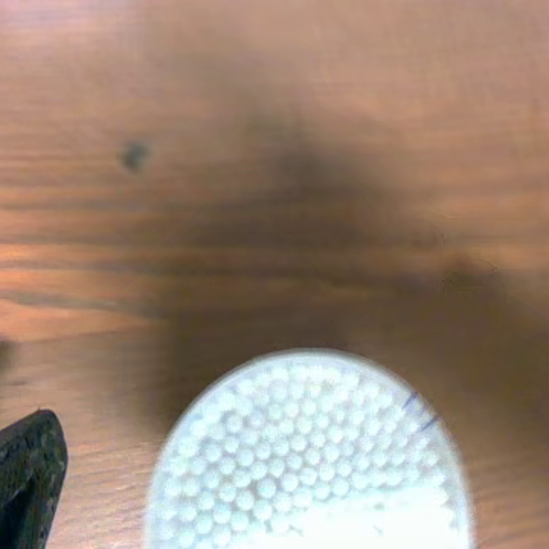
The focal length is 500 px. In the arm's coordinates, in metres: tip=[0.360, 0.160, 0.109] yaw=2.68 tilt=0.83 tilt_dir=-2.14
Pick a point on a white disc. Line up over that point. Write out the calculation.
White disc: pixel (310, 452)
Going straight down, the gripper lands at: (290, 460)
Error right in the picture ≈ 0.006 m
Error up in the picture ≈ 0.002 m
Picture right, in the arm's axes = (cos(yaw), sin(yaw)) = (cos(2.68), sin(2.68)) = (-0.895, 0.445)
Picture up, in the arm's axes = (-sin(yaw), cos(yaw)) = (-0.445, -0.895)
Move = error right × picture right + error up × picture up = 0.006 × (-0.895, 0.445) + 0.002 × (-0.445, -0.895) = (-0.006, 0.001) m
Target = tip + move = (0.360, 0.160) + (-0.006, 0.001) = (0.354, 0.161) m
Distance to move = √((-0.006)² + 0.001²) = 0.006 m
Lined up to begin with (within 0.02 m)? 0.006 < 0.02, so yes
